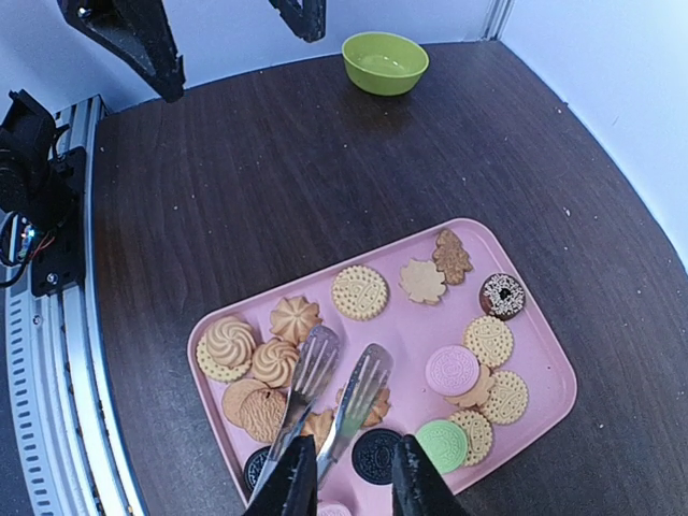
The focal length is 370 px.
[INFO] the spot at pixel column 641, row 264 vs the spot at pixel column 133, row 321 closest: the spot at pixel column 133, row 321
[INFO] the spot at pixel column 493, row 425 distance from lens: 27.3 cm
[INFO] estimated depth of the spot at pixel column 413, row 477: 6.8 cm
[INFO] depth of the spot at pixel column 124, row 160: 37.3 cm
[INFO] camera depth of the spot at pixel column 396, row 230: 35.8 cm
